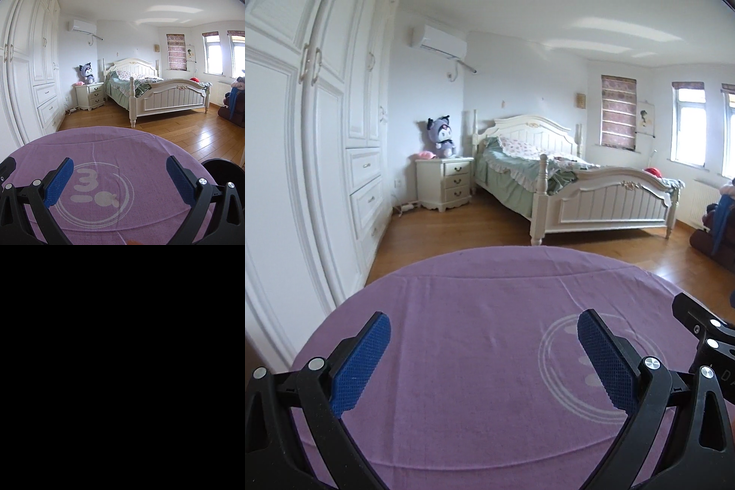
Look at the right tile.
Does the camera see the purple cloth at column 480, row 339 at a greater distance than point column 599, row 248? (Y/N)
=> N.
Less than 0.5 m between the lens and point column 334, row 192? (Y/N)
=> N.
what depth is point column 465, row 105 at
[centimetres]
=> 295.6 cm.
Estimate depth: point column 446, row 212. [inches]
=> 101.5 in.
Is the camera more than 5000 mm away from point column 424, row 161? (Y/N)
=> N.
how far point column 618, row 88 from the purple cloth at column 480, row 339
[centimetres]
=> 461.0 cm.
